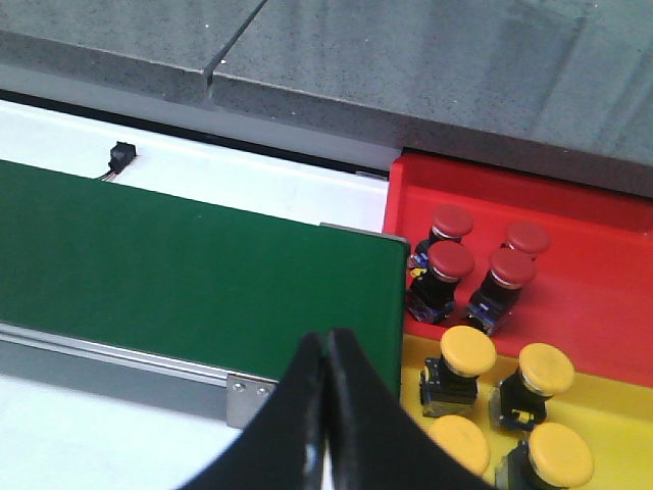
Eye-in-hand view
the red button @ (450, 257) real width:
0.036 meters.
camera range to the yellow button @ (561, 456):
0.298 meters.
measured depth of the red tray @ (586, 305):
0.488 meters.
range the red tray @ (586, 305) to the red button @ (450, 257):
0.180 meters.
